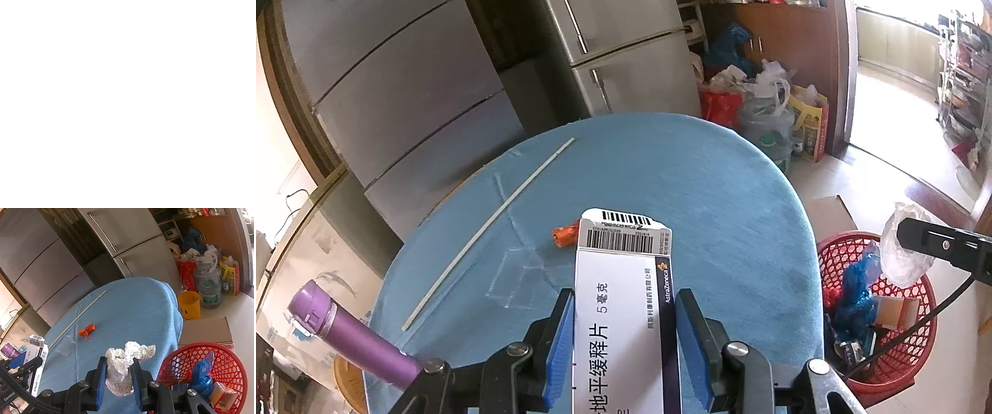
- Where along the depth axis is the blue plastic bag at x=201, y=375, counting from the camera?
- 21.1 cm.
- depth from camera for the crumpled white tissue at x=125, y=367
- 10.9 cm.
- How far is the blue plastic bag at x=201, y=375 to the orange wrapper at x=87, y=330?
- 40.7 cm.
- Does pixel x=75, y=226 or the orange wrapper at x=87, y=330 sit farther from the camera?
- Pixel x=75, y=226.
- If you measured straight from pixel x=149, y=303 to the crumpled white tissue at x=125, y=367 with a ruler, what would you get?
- 33.7 cm.
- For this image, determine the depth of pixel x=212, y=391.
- 20.2 cm.
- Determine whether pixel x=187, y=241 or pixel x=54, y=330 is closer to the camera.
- Pixel x=54, y=330.
